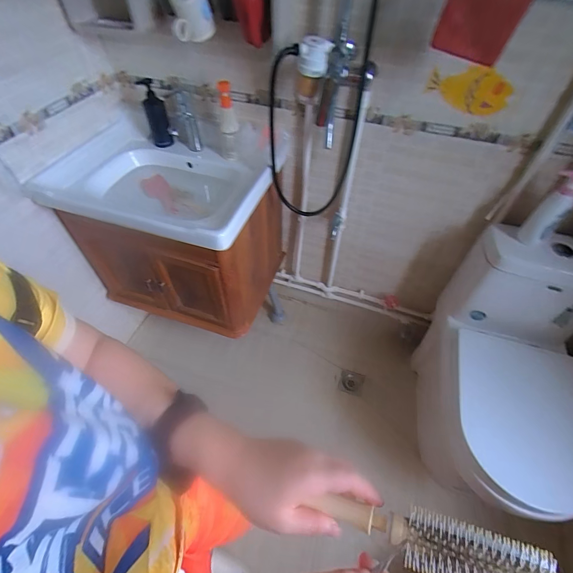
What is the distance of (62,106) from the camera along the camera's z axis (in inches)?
34.04

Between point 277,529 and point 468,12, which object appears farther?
point 468,12

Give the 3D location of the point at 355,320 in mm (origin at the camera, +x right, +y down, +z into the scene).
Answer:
(305, 151, 1409)

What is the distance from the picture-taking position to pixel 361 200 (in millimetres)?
1079

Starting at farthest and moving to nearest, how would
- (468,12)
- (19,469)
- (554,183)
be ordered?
(554,183) → (468,12) → (19,469)

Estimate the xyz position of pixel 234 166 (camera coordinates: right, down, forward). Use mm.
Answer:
(-161, -372, 988)

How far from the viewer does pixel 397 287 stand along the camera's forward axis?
127.9 cm

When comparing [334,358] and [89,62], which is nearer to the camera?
[89,62]

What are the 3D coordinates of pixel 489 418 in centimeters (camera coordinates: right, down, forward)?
(66.2, 43.0, 104.1)

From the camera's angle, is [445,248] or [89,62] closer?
[89,62]

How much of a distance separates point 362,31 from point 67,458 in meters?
0.938

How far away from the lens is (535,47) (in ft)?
2.156

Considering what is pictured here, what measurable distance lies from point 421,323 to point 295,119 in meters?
0.909

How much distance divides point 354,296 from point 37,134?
1.181 metres

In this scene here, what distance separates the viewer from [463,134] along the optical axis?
2.720ft

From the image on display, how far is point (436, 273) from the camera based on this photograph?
46.09 inches

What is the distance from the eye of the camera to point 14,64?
718 mm

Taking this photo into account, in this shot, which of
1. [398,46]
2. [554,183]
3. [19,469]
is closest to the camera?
[19,469]

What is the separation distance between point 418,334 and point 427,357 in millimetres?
118

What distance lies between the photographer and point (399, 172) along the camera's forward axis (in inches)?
37.91

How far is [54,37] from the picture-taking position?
2.537ft

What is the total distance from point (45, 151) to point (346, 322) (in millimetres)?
1198

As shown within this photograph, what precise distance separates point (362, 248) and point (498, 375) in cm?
61.0
